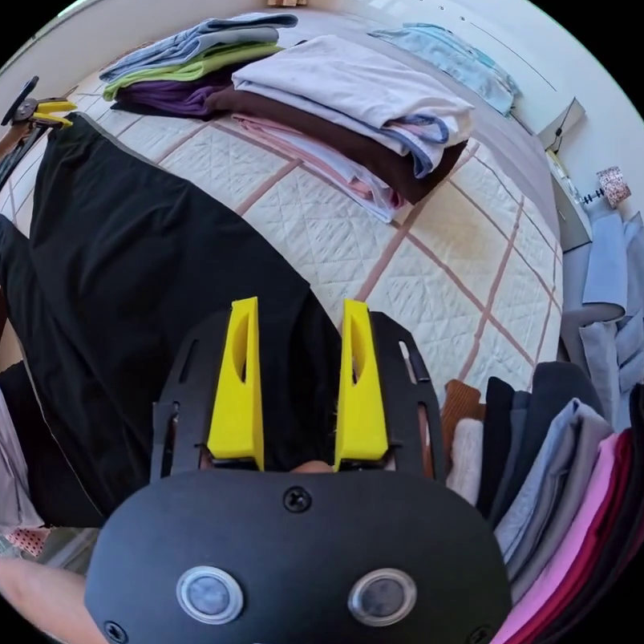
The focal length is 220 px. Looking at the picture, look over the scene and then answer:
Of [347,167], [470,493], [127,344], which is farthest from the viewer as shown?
[347,167]

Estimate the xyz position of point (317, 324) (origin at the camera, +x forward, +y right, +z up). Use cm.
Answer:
(23.1, -0.4, -0.2)

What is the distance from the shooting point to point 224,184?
0.28m

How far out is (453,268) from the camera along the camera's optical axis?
326mm

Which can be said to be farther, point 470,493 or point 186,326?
point 186,326

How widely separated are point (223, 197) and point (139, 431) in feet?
1.04

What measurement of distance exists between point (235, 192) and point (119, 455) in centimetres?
37.5

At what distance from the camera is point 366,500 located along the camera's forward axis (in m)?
0.04

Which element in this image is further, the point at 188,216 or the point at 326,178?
the point at 326,178

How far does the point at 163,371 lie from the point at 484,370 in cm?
44.7

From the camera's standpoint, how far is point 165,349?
0.676ft

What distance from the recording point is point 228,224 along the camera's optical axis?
23.8cm

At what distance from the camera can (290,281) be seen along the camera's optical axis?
0.775 ft

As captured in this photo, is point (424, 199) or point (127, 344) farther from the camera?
point (424, 199)

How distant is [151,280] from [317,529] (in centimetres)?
28.4

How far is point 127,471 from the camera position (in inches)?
6.23

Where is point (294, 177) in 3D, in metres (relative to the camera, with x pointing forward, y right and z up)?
(0.302, -0.037, 0.220)

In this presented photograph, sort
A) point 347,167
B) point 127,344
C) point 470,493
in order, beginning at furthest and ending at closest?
1. point 347,167
2. point 127,344
3. point 470,493

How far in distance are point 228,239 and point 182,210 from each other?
8.6cm

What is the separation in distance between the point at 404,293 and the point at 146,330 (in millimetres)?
328

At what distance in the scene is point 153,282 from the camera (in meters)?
0.21

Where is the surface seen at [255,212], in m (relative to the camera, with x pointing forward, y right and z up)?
(0.280, -0.089, 0.152)

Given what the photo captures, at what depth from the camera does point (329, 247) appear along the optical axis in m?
0.29
